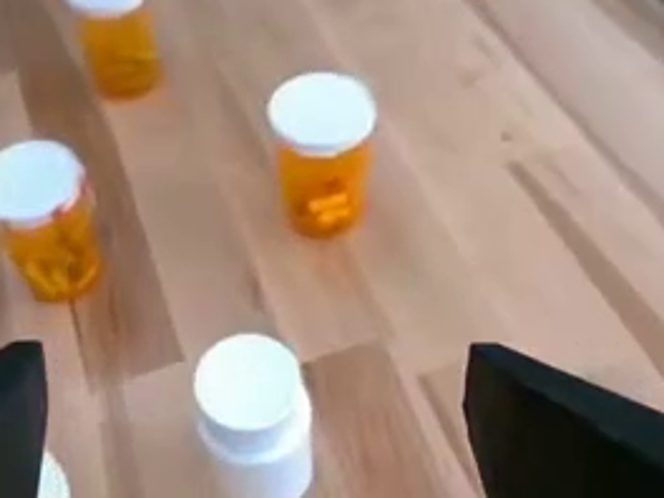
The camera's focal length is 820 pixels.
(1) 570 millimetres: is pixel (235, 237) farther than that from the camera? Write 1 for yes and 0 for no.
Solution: 0
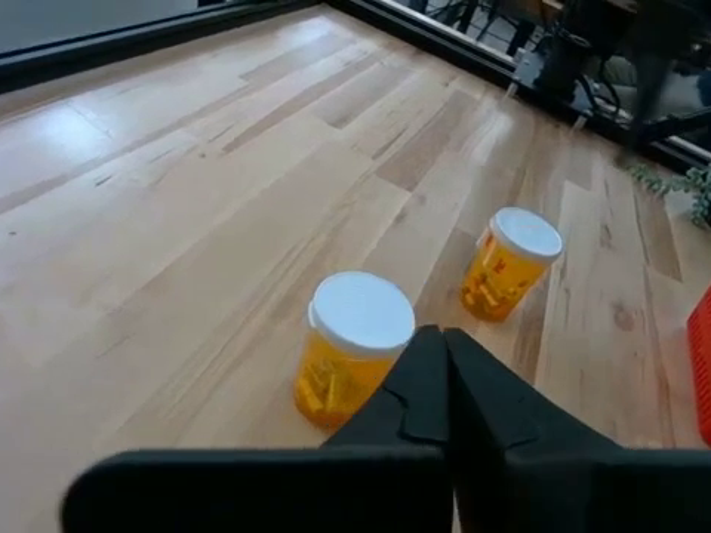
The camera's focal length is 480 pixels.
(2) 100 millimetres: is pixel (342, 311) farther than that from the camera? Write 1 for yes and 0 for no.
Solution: 1
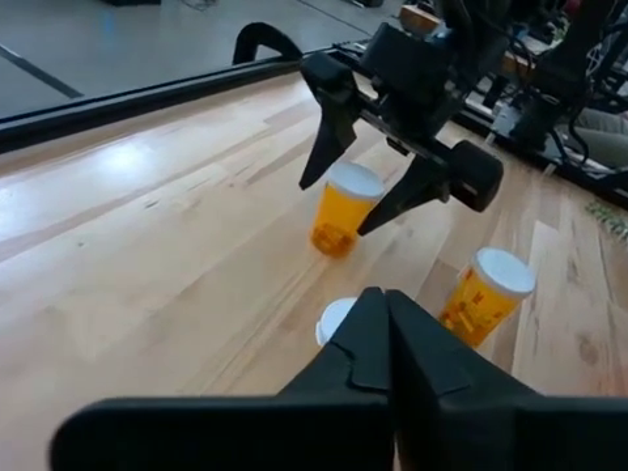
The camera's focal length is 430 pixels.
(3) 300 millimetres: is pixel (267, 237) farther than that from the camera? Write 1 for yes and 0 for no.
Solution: 1
